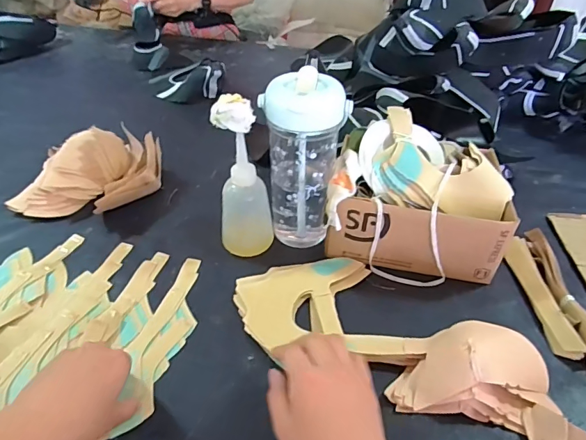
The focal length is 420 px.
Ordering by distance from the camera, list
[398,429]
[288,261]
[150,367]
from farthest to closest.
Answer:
[288,261] → [150,367] → [398,429]

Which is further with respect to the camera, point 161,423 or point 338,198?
point 338,198

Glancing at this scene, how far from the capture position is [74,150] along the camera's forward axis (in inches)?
23.79

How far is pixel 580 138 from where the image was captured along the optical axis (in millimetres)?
816

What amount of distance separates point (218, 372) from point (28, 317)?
0.225m

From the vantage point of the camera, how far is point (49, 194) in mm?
587

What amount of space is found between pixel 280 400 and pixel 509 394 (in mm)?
227

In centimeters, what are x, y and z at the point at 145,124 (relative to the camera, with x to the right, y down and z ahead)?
(-29.1, -18.7, 82.8)

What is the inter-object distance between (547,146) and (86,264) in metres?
0.798

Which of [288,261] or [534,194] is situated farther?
[534,194]

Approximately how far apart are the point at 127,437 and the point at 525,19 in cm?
89.6

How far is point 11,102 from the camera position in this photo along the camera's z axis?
88.2 cm

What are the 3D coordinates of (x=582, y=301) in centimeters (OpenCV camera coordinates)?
(34.3, 9.6, 49.8)

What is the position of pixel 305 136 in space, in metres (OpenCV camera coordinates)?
(0.014, -0.096, 0.481)

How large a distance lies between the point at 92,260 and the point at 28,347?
129 millimetres

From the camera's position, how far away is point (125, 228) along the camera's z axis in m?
0.589

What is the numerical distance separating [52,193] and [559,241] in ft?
2.290

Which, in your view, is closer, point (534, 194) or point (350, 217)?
point (350, 217)

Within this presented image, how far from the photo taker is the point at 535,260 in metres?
0.527

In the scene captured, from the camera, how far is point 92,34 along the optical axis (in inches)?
45.87

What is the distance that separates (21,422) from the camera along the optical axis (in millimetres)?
283

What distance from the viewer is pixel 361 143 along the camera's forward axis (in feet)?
1.707

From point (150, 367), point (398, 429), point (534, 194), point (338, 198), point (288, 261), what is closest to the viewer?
point (398, 429)
